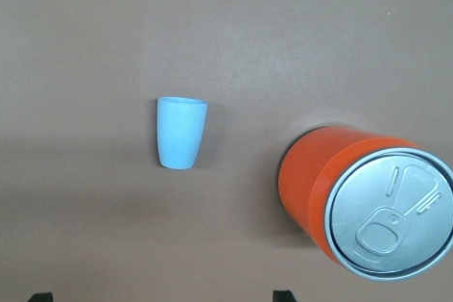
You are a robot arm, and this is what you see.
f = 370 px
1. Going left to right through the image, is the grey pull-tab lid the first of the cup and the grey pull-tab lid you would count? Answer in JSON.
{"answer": "no"}
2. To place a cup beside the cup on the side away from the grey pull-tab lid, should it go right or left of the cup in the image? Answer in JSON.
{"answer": "left"}
